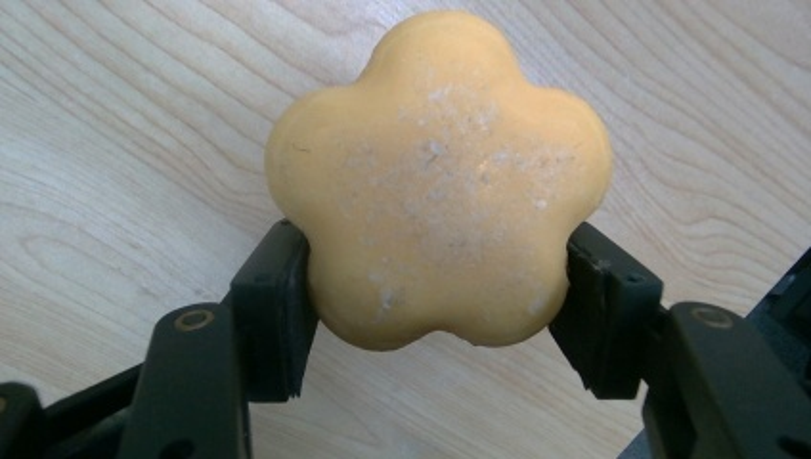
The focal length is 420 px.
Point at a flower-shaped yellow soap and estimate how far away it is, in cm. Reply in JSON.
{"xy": [440, 182], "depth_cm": 6.9}
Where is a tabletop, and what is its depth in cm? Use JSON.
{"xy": [117, 144], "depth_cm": 14.0}
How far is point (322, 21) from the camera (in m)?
0.137
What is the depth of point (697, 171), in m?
0.161
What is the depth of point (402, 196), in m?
0.069
